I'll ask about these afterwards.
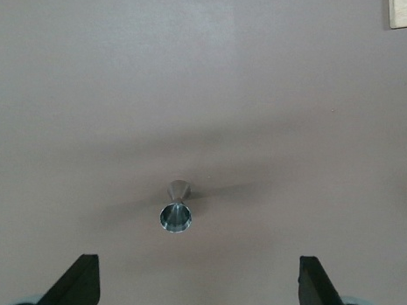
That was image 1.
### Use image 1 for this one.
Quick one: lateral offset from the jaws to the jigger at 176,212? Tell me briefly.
About 0.063m left, I think.

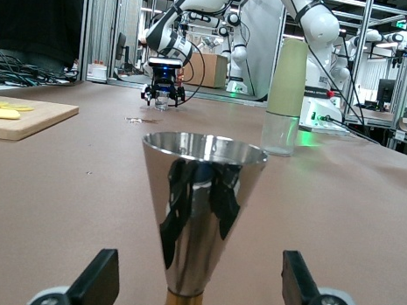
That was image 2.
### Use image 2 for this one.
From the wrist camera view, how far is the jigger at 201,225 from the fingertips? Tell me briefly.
About 0.060m.

